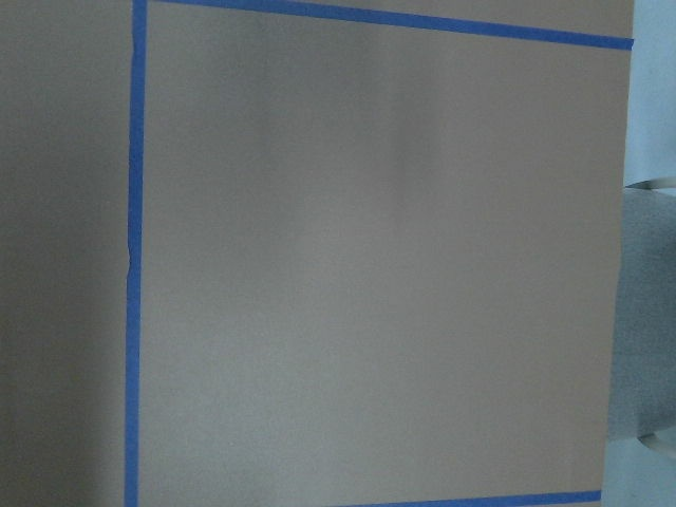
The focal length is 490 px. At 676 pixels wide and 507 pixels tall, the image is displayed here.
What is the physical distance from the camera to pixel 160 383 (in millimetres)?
368

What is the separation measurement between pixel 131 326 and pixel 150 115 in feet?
0.511

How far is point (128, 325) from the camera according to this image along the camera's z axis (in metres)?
0.362

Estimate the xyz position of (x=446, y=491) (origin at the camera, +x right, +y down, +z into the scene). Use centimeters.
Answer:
(9.0, 20.2, 41.1)

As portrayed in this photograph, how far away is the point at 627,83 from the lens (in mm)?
417

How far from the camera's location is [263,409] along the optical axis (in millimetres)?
382

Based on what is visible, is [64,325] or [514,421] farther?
[514,421]

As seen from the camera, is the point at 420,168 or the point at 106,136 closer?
the point at 106,136

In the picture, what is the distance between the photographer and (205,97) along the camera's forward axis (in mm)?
361

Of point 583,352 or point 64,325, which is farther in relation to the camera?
point 583,352

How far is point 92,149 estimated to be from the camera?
350 millimetres

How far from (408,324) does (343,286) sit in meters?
0.062

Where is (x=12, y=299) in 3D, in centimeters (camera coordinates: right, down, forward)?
(-23.4, 3.4, 34.8)

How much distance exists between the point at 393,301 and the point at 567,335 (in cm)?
15.9

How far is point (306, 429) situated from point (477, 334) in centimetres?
16.0

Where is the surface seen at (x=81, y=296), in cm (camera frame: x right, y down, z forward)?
(-18.7, 3.2, 35.5)

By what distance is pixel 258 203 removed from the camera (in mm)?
372

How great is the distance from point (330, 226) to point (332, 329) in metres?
0.081

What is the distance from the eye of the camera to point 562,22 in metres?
0.402

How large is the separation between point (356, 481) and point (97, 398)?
0.211 meters

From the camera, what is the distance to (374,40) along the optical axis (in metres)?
0.378
